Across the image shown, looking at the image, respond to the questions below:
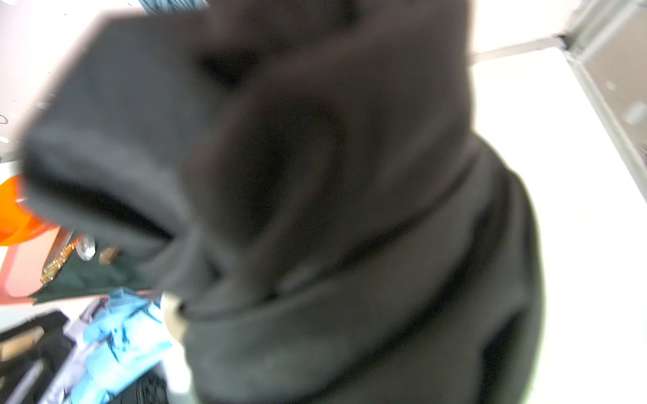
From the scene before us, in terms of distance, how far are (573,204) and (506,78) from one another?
0.200 m

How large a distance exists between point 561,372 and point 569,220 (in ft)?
0.541

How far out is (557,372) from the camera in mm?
244

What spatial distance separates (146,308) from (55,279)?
9.24 inches

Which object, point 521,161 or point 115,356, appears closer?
point 115,356

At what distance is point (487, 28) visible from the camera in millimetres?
379

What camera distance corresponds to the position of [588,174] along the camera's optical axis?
0.300 meters

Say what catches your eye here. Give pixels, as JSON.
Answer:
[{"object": "black folded umbrella", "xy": [315, 209]}]

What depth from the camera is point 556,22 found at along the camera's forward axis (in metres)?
0.378

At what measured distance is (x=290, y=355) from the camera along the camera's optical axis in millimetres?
72

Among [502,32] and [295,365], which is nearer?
[295,365]

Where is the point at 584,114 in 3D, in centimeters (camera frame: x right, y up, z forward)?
(37.2, 11.4, 32.4)

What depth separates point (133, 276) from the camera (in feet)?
1.132

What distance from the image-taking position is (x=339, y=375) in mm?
57

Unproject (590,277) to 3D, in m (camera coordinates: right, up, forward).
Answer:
(0.311, -0.085, 0.266)

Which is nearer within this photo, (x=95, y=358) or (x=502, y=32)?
(x=95, y=358)

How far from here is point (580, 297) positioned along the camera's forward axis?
0.261 metres

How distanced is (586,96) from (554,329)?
315 millimetres
